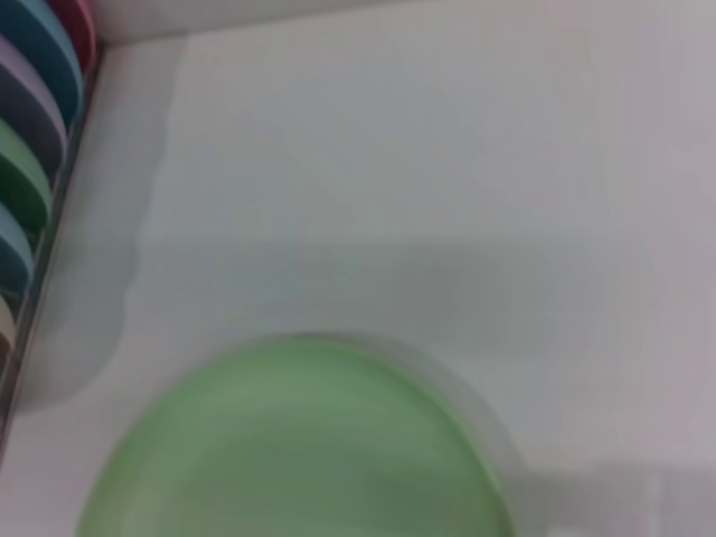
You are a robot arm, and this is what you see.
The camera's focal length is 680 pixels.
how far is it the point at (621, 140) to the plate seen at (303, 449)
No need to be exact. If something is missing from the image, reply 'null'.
Approx. 21 cm.
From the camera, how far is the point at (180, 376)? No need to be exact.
Approx. 37 cm.
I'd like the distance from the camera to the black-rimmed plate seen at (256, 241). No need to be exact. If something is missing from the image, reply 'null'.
null
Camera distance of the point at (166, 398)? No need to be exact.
Approx. 35 cm.
